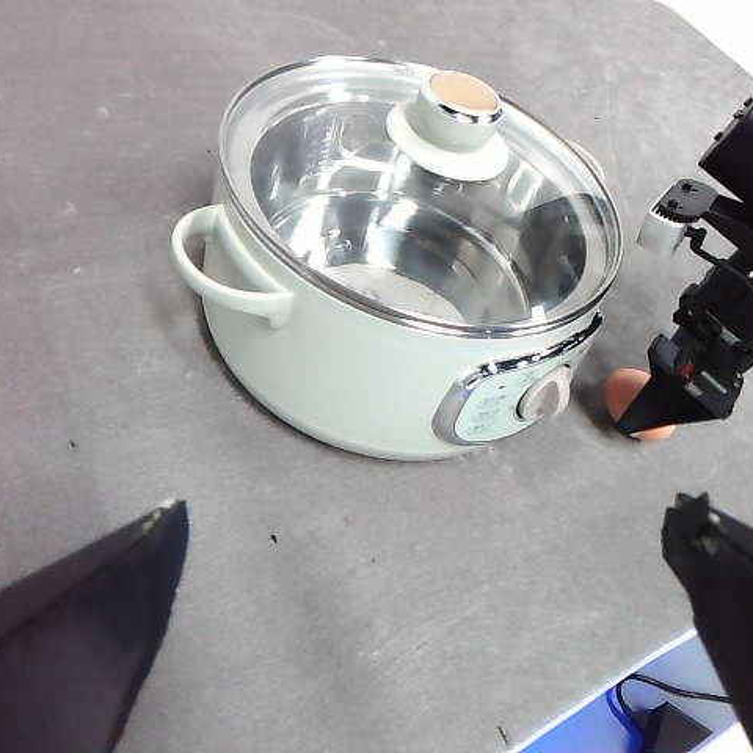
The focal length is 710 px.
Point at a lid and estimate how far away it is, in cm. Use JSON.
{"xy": [410, 234], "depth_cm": 52.5}
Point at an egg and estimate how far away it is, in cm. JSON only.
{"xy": [626, 383], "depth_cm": 51.0}
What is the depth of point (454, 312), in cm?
53.0
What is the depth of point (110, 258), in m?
0.495
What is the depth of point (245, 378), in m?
0.420
